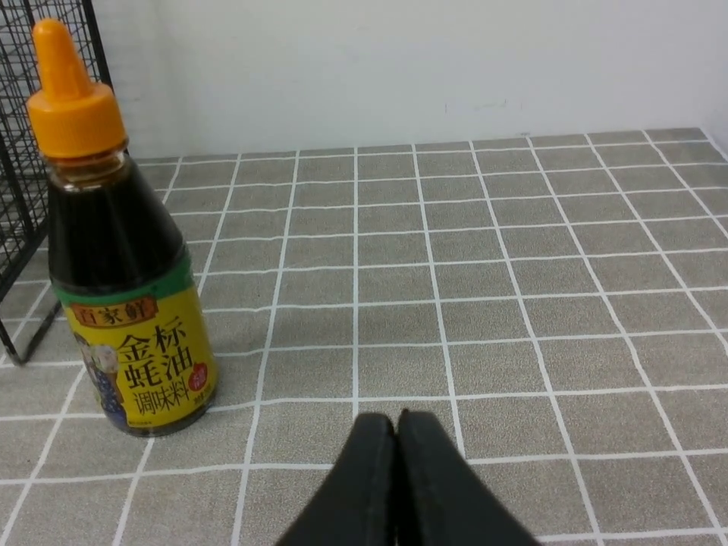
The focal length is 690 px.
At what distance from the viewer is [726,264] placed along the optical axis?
41.3 cm

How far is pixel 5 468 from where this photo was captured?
0.315 meters

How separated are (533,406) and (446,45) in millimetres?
319

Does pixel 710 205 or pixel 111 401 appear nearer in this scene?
pixel 111 401

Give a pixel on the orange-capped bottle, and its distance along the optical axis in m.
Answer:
(130, 302), 0.281 m

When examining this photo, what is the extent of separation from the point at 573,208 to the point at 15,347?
361mm

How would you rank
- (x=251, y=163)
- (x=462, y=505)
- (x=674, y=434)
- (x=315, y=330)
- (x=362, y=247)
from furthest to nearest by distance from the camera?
(x=251, y=163)
(x=362, y=247)
(x=315, y=330)
(x=674, y=434)
(x=462, y=505)

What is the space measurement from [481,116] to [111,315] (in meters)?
0.382

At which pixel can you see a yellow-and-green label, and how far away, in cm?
(142, 348), 29.3 cm

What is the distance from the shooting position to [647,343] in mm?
360

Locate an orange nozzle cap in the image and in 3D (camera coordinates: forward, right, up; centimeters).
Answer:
[73,114], at (24.8, -10.3, 5.6)

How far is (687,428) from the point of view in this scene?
0.312 meters

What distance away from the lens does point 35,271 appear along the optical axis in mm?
446

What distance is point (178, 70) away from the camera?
54.5 cm

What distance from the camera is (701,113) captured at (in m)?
0.569

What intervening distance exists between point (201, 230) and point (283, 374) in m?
0.164

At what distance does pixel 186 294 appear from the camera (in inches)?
11.88

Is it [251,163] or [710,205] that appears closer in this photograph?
[710,205]

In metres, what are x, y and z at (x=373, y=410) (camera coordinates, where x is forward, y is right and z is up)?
(0.331, 0.005, -0.067)

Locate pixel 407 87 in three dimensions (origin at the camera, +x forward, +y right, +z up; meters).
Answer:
(0.555, 0.035, 0.149)
